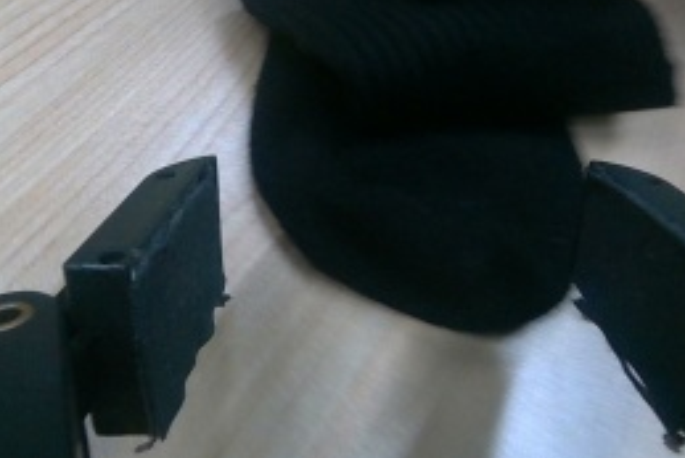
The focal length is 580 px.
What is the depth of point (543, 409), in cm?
10.8
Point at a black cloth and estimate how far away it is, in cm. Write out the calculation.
Pixel: (421, 93)
Edge pixels: (381, 301), (449, 2)
Size in pixels = √((449 - 381)² + (301 - 2)²) = 307 px
True size ≈ 6.7 cm
Distance from the camera = focal length × true size / size in pixels = 580 × 6.7 / 307 = 12.7 cm
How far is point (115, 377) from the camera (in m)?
0.068
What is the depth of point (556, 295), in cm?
11.7
